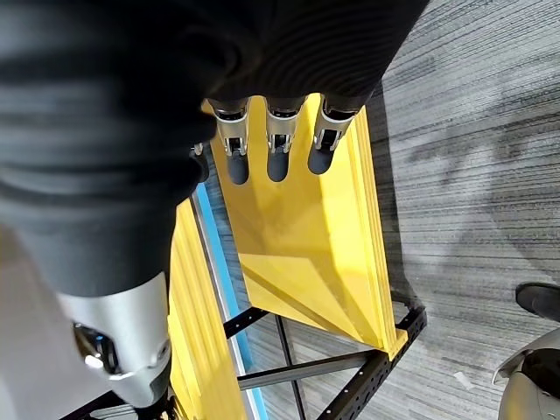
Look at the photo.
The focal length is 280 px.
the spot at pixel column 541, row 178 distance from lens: 45 cm
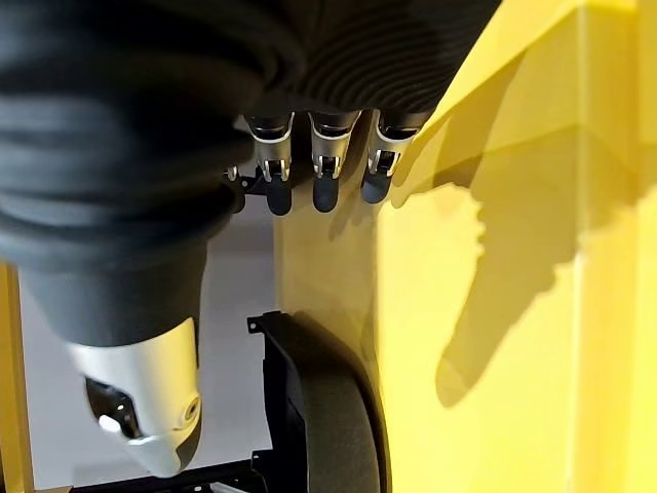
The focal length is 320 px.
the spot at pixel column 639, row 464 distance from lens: 10 cm
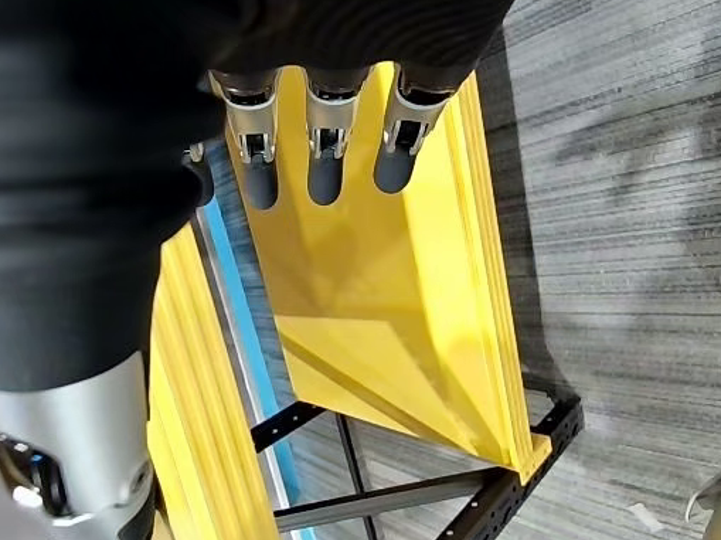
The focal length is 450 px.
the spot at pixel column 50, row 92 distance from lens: 4 cm
